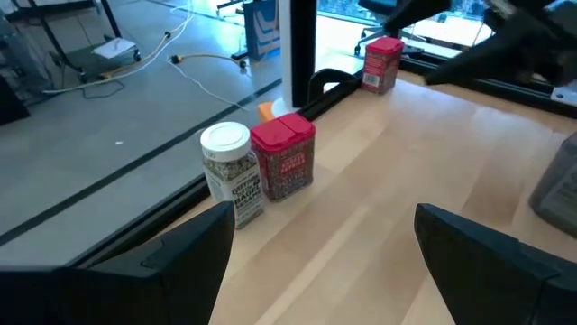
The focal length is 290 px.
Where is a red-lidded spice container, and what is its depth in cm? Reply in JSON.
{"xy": [283, 136], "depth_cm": 30.5}
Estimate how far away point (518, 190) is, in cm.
35.2
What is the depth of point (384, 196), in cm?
34.9
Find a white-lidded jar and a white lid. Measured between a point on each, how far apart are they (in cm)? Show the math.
White-lidded jar: pixel (229, 158), depth ≈ 25.8 cm
White lid: pixel (225, 139), depth ≈ 26.0 cm
Offset across the image ≈ 1.7 cm
Depth offset = 26.0 - 25.8 = 0.2 cm
Total distance = sqrt(offset across the image^2 + depth offset^2) = sqrt(1.7^2 + 0.2^2) = 1.7 cm
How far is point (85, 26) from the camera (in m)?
2.973
